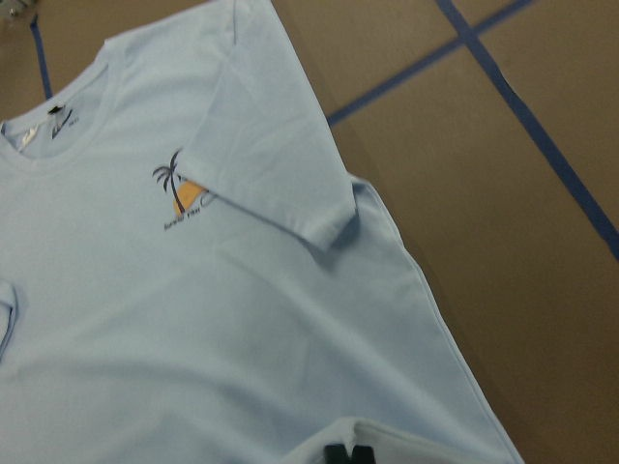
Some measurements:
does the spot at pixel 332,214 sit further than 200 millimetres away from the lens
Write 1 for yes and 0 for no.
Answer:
1
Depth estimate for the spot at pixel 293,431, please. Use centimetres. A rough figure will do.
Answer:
32 centimetres
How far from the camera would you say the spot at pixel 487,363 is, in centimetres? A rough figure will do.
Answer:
29 centimetres
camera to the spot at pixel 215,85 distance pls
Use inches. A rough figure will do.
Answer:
17 inches
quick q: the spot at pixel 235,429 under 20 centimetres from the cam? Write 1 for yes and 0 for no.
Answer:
0
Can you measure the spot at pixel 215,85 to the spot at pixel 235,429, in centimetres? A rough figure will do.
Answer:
30 centimetres
